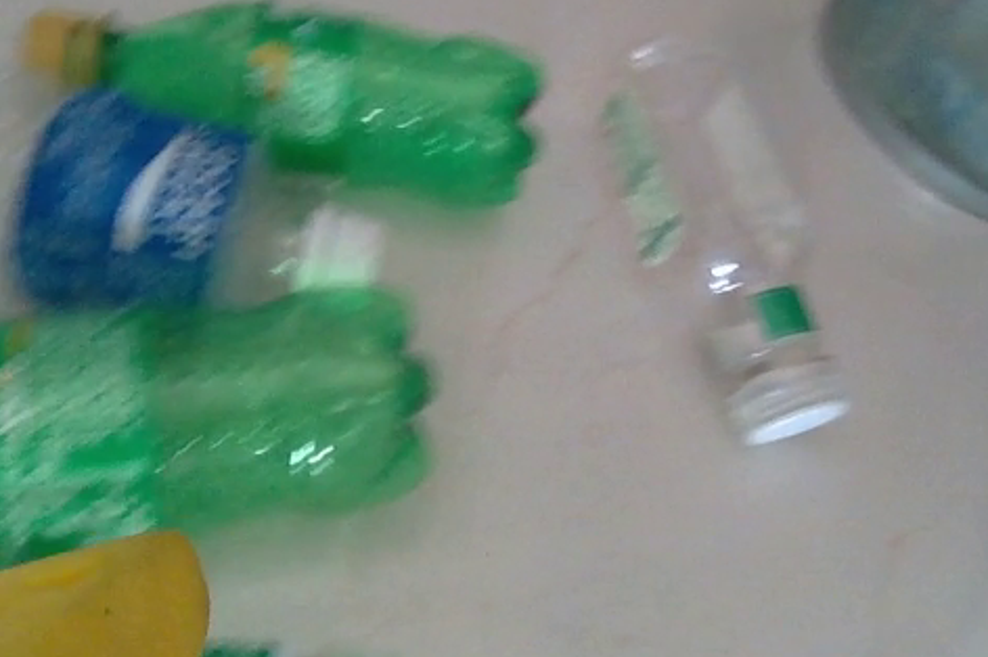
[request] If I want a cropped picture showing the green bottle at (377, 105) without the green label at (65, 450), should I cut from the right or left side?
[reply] Left.
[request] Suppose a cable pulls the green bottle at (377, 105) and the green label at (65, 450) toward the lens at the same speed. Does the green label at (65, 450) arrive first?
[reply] Yes.
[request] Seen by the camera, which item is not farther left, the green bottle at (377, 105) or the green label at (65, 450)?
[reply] The green bottle.
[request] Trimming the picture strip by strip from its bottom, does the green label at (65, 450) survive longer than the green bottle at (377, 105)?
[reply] No.
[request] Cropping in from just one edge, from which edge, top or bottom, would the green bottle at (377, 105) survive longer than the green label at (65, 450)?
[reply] Bottom.
